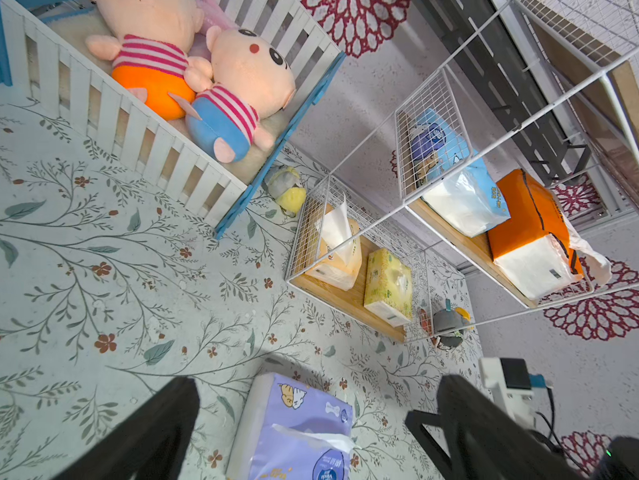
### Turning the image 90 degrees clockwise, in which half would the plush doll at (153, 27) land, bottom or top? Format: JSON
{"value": "top"}

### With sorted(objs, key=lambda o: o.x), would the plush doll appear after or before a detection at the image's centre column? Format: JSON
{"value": "before"}

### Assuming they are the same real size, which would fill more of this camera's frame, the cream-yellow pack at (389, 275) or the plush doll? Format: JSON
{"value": "the plush doll"}

